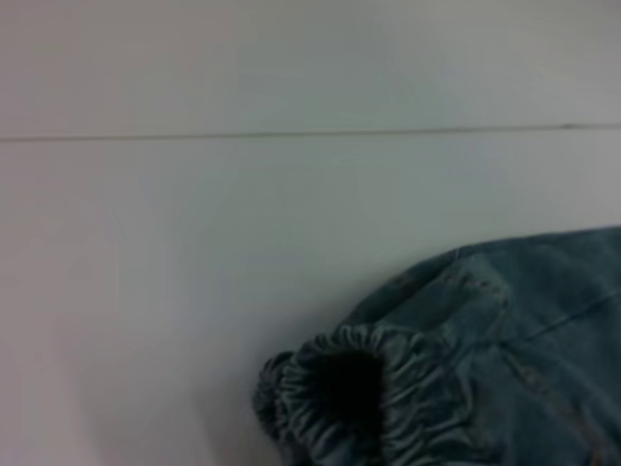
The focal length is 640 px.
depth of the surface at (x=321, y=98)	0.436 m
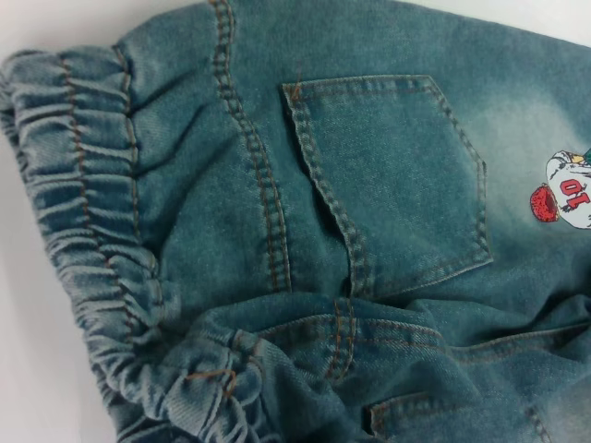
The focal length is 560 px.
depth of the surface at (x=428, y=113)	0.325 m
